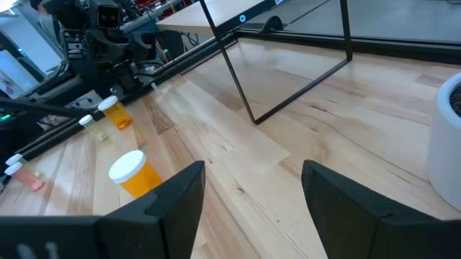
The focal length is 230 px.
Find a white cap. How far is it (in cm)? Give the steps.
Position in the image: (128, 164)
Opposite edges: (113, 180), (141, 151)
Span in pixels = √((141 − 113)² + (180 − 151)²) = 40 px
Real span ≈ 4.3 cm
Distance from the camera = focal length × real span / span in pixels = 230 × 4.3 / 40 = 24.7 cm
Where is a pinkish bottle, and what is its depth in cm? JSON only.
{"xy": [18, 171], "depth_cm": 45.9}
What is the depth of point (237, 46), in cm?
68.8
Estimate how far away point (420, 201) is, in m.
0.184
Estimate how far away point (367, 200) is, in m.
0.067
